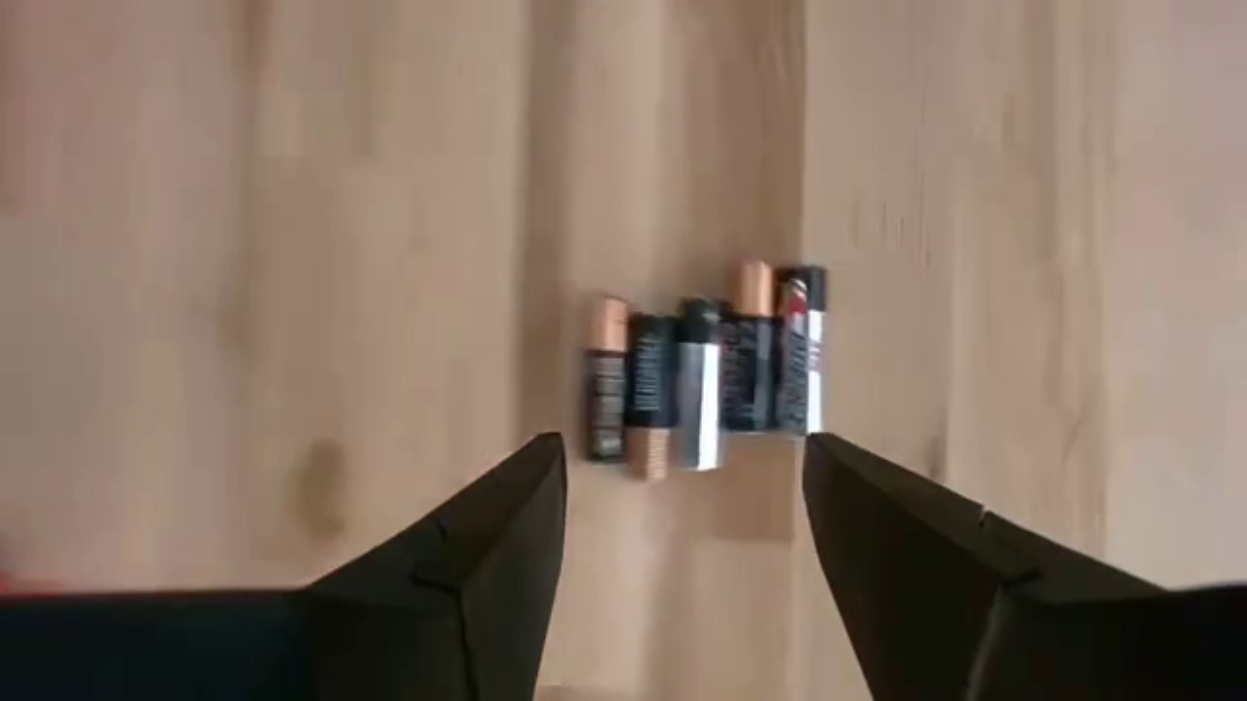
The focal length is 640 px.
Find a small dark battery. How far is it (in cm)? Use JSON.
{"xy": [751, 314], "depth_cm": 17.6}
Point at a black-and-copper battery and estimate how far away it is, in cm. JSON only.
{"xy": [651, 330], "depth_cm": 17.6}
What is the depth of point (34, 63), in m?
0.21
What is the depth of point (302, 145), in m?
0.20
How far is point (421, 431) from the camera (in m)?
0.20
